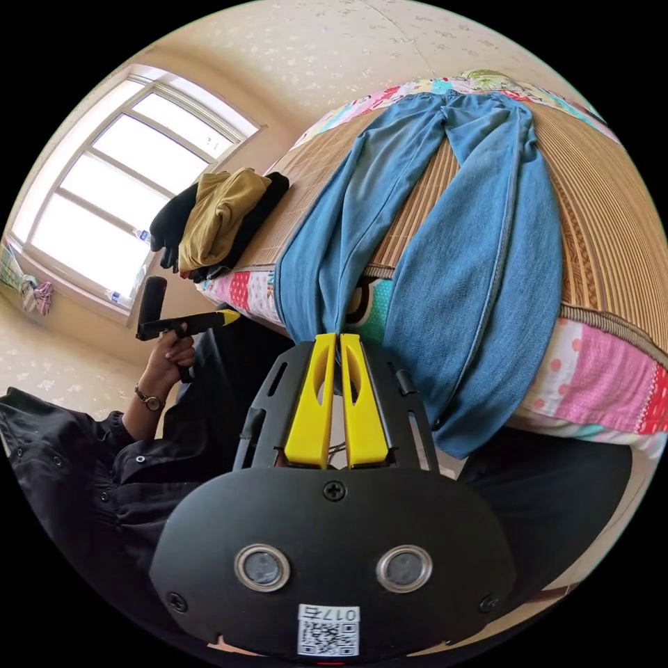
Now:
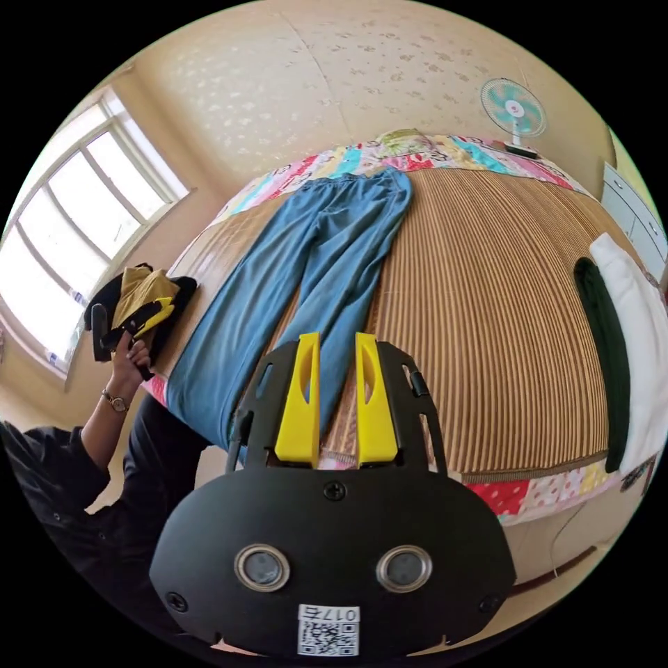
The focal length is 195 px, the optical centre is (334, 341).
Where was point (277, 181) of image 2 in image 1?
[362, 106]
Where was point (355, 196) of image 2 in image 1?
[470, 105]
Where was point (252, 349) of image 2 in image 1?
[400, 195]
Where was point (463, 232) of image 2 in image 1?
out of view
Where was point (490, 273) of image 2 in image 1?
out of view
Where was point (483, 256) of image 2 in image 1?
out of view
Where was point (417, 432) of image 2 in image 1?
on the gripper
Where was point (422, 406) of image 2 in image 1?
on the gripper
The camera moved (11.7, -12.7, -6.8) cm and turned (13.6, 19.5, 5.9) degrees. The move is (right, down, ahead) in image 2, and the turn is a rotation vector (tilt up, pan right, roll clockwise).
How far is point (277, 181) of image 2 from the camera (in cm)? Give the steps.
Same point in image 1: (362, 106)
Lens distortion: too large to triangulate
Depth ≈ 82.8 cm
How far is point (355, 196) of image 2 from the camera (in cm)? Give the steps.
Same point in image 1: (470, 105)
Lens distortion: too large to triangulate
Depth ≈ 43.3 cm
